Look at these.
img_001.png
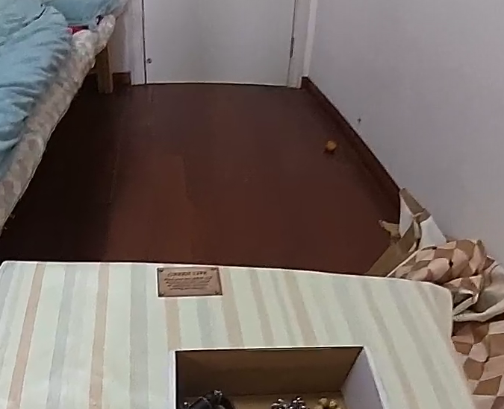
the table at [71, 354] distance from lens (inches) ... 16.6
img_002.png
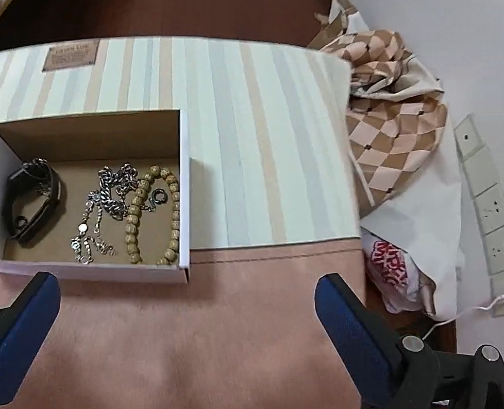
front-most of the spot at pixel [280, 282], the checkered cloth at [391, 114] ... spot at pixel [280, 282]
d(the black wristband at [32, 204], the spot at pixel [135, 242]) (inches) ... 4.3
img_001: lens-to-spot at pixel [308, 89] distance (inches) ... 100.3
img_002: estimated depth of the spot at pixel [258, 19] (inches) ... 42.0
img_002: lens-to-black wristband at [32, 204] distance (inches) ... 9.6
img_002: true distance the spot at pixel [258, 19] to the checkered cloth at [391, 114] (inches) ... 27.4
